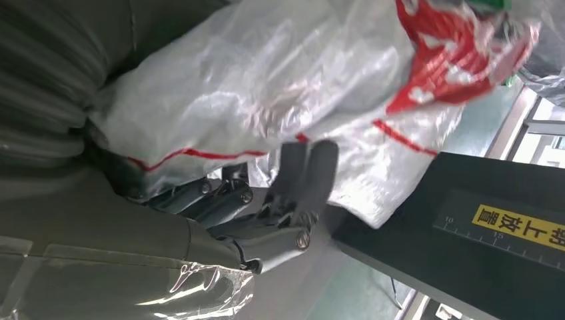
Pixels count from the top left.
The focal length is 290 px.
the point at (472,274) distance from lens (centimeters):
22.2
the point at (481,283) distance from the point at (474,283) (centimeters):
0.5
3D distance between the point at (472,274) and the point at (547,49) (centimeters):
27.3
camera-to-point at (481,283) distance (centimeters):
21.5
